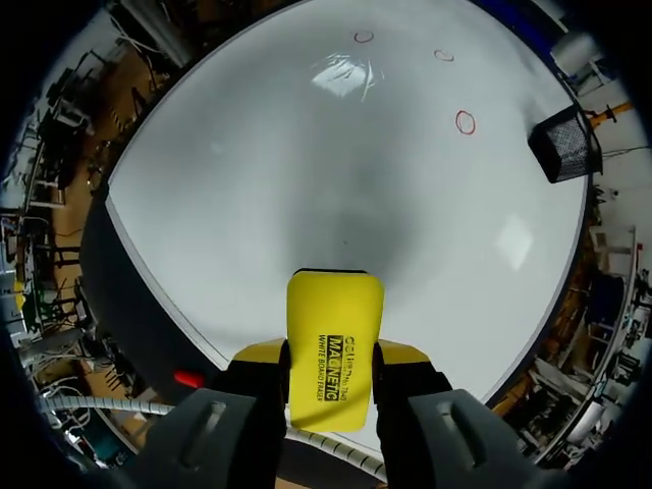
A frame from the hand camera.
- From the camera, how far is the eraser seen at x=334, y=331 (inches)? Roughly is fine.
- Approx. 4 in.
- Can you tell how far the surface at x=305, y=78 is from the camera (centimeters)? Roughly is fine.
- Approx. 17 cm.
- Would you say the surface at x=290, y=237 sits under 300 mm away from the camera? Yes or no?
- Yes.
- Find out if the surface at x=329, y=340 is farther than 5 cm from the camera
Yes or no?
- Yes.
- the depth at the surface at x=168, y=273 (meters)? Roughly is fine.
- Approx. 0.17 m.
